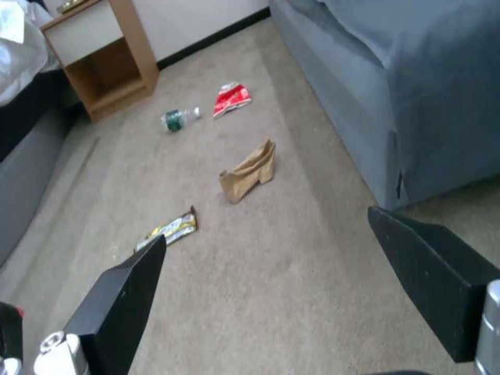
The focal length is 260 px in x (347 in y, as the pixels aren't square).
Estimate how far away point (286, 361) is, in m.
0.440
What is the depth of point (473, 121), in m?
0.372
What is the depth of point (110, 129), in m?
1.402
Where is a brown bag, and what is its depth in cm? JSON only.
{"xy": [255, 170], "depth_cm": 72.8}
